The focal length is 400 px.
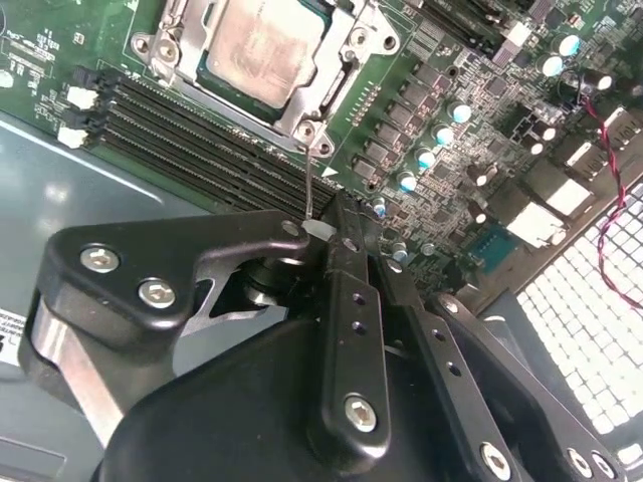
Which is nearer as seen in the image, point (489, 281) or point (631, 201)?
point (631, 201)

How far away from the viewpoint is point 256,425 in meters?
0.061

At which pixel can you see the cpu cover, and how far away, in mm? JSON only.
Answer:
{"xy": [346, 63], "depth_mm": 176}

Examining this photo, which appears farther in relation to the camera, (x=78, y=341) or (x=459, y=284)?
(x=459, y=284)

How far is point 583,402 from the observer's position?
0.489 ft

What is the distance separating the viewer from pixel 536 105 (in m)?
0.187

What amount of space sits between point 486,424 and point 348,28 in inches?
6.09

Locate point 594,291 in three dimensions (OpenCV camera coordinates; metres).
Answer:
(0.114, 0.022, 0.164)

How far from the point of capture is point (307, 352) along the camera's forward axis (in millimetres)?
80

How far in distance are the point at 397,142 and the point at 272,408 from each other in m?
0.159

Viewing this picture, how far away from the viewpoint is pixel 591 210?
18.1cm

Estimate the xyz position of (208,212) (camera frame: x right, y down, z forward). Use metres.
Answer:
(-0.061, -0.015, 0.219)

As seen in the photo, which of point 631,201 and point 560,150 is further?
point 560,150

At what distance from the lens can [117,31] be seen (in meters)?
0.173

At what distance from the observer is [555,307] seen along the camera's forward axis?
6.98 inches

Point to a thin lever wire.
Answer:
(308,175)

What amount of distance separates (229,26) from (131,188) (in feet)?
0.308

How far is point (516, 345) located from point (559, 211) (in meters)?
0.066

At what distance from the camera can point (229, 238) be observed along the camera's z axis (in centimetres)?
9.3
